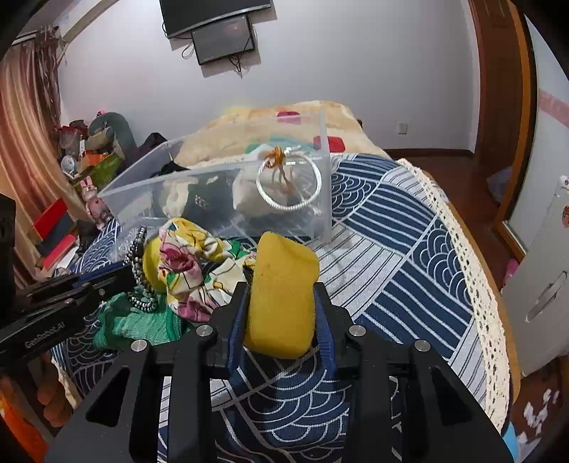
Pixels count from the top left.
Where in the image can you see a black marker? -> I don't see the black marker anywhere in the frame.
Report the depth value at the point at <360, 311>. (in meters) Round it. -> 0.13 m
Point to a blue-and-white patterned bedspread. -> <398, 256>
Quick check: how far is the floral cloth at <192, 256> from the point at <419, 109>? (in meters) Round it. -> 1.92 m
